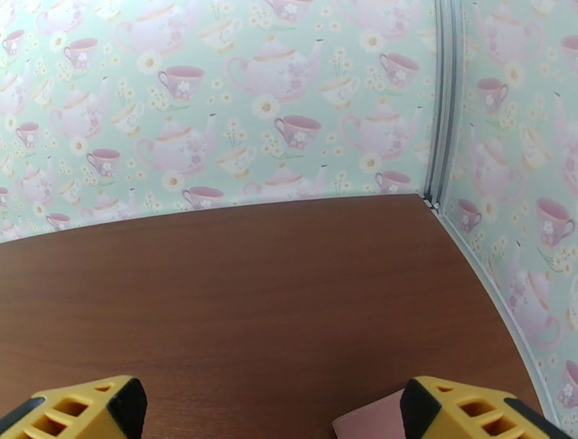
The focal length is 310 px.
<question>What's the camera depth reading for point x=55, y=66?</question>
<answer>In camera coordinates, point x=55, y=66 has a depth of 0.314 m.</answer>
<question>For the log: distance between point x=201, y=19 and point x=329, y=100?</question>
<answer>Measured in 3D, the distance from point x=201, y=19 to point x=329, y=100 is 0.226 m.</answer>
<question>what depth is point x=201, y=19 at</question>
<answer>Point x=201, y=19 appears at a camera distance of 0.320 m.</answer>
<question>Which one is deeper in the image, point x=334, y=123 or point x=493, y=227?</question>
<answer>For point x=493, y=227 versus point x=334, y=123, the deeper object is point x=334, y=123.</answer>
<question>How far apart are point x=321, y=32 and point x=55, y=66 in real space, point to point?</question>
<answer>The direct distance between point x=321, y=32 and point x=55, y=66 works out to 0.426 m.</answer>
